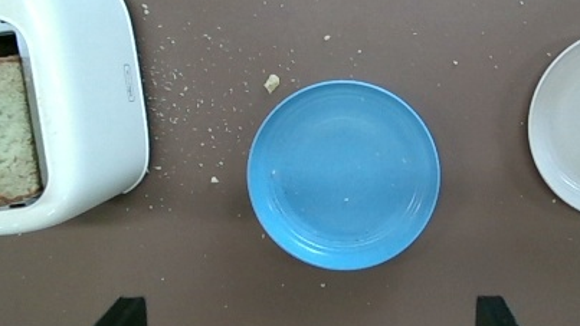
**Question:** Should a hand pushing the white toaster toward the gripper rest on its left side, camera's view?
A: yes
B: no
**Answer:** A

**Question:** To approach the white toaster from its side facing toward the gripper, should you come in from the left or right, in the camera's view?
A: right
B: left
**Answer:** A

